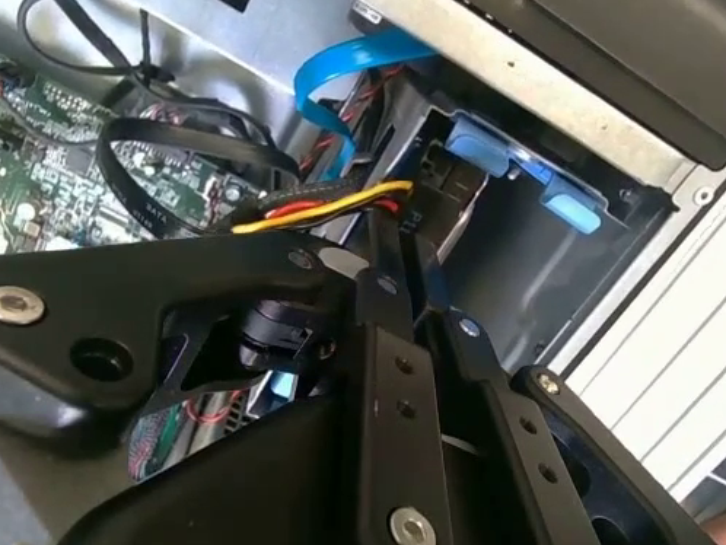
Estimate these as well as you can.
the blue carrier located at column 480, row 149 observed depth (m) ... 0.145
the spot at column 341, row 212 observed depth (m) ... 0.152
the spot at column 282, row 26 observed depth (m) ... 0.187
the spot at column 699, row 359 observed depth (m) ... 0.381
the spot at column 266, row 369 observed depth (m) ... 0.106
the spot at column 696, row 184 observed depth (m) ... 0.142
